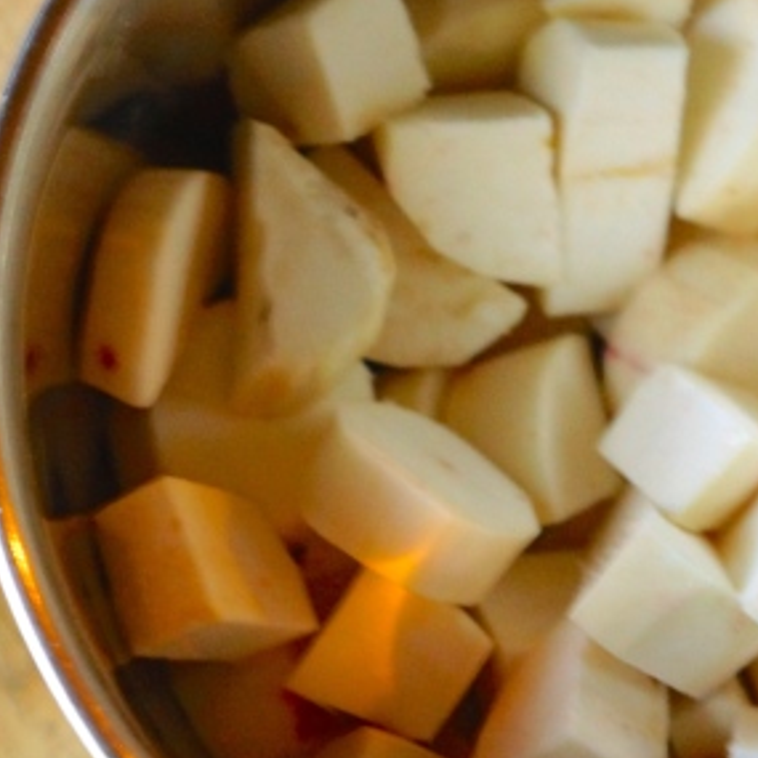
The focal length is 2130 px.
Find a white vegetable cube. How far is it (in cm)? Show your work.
Location: (607, 150)
Endpoints: (605, 309), (610, 22)
Size in the image = √((610 − 605)² + (309 − 22)²) = 287 px
Physical size ≈ 4.8 cm
Distance from the camera = focal length × physical size / size in the image = 2130 × 4.8 / 287 = 35.6 cm
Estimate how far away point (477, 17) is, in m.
0.361
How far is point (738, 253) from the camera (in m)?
0.370
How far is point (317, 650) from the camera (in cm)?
33.6
